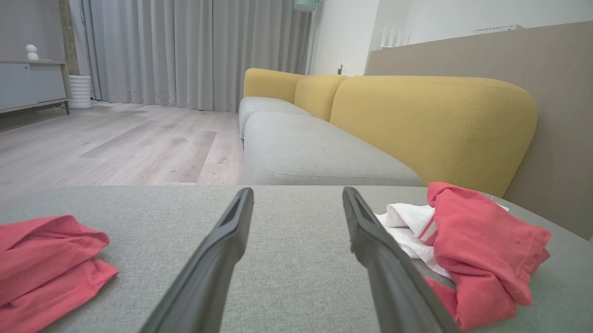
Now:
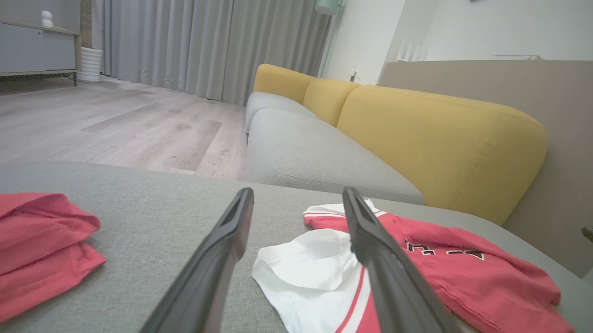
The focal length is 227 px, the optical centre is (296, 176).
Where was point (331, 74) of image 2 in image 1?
[318, 70]
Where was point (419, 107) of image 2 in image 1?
[406, 92]
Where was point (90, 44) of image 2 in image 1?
[77, 71]
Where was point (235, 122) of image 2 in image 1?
[229, 130]
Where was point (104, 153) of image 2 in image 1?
[104, 176]
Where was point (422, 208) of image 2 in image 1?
[419, 189]
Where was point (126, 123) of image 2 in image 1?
[122, 144]
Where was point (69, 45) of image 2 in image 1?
[56, 74]
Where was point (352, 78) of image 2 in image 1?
[339, 71]
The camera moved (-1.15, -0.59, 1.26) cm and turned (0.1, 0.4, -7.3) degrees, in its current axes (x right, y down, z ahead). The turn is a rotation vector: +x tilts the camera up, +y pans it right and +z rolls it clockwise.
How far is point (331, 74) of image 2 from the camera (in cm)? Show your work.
In image 1: (318, 70)
Lens distortion: small
Corrected for the turn = (318, 70) rotated by (-0.1, -0.4, 7.3) degrees = (330, 74)
Disparity in x = 330 - 331 = -1 px, too small to triangulate
Depth: about 290.5 cm
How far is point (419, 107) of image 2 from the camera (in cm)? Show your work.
In image 1: (406, 92)
Lens distortion: small
Corrected for the turn = (406, 92) rotated by (-0.1, -0.4, 7.3) degrees = (414, 107)
Disparity in x = 414 - 419 = -5 px, too small to triangulate
Depth: about 91.5 cm
